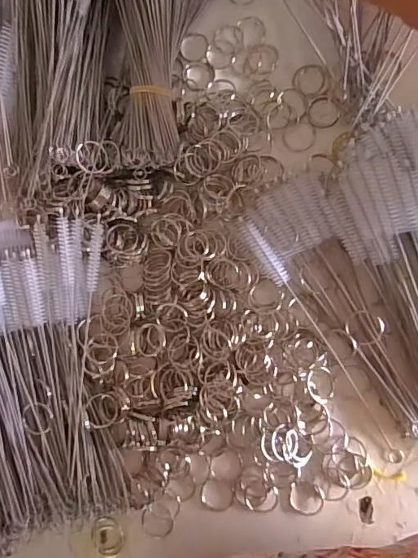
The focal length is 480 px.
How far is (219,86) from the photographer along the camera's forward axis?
1.228ft

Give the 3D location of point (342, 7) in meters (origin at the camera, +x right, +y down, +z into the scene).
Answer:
(0.100, -0.203, 0.352)

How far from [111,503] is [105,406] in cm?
7.2

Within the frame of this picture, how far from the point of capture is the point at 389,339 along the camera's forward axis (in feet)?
1.138

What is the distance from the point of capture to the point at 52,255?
1.173 ft

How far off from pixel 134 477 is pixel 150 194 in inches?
8.41

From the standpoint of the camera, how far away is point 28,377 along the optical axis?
0.362 m

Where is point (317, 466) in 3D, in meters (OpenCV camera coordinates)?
(0.078, 0.135, 0.353)

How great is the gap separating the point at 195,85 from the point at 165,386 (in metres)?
0.239

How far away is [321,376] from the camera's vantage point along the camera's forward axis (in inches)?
13.99

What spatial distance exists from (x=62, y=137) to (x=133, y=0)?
111mm

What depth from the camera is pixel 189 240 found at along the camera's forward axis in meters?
0.358

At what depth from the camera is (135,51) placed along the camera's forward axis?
34.4 centimetres

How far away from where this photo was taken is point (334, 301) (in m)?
0.351

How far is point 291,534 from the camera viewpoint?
0.353m

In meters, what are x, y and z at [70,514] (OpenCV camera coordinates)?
(-0.104, 0.175, 0.358)

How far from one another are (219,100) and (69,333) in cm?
21.6

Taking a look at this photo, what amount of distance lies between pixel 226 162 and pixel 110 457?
0.242m
